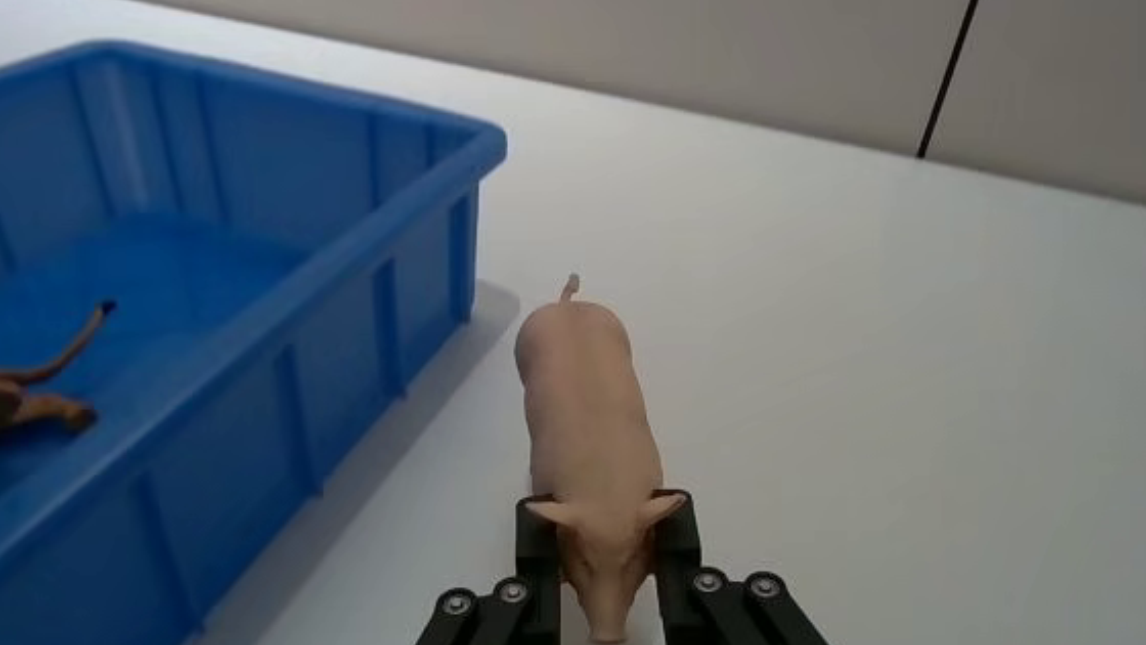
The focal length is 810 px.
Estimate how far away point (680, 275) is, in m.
0.352
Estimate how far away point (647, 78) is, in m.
0.508
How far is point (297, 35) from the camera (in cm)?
55.4
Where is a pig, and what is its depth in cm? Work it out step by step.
Location: (596, 459)
Endpoints: (532, 481), (651, 438)
Apparent size = sqrt((651 - 532)**2 + (481 - 438)**2) = 127 px
Physical size ~ 2.7 cm
Depth = focal length * physical size / apparent size = 810 * 2.7 / 127 = 17.2 cm
